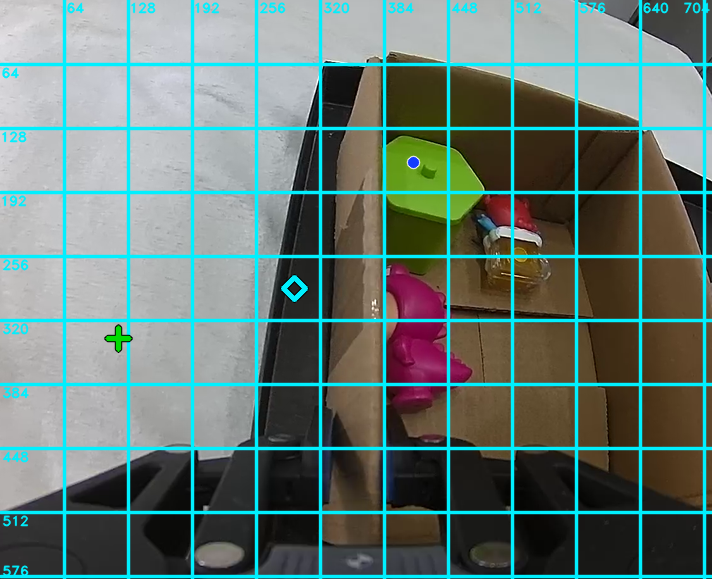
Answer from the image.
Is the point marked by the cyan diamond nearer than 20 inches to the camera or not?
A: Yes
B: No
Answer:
A: Yes
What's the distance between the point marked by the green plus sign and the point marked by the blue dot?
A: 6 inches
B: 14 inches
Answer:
A: 6 inches
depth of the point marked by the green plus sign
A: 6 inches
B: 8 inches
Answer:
B: 8 inches
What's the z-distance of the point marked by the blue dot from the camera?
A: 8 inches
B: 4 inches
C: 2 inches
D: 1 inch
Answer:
A: 8 inches
